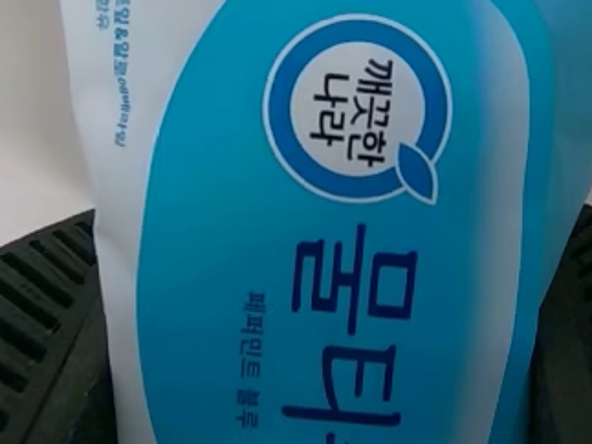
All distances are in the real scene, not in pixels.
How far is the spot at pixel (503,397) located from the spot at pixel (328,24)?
4.6 cm

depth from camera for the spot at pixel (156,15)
7.5 cm

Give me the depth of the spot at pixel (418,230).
7.7 cm

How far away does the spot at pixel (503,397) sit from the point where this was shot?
8.3 cm

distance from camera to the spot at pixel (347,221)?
7.7 cm

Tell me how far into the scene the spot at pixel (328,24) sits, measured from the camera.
7.2 cm

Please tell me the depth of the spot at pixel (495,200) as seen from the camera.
7.6 cm

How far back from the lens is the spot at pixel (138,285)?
8.3 cm

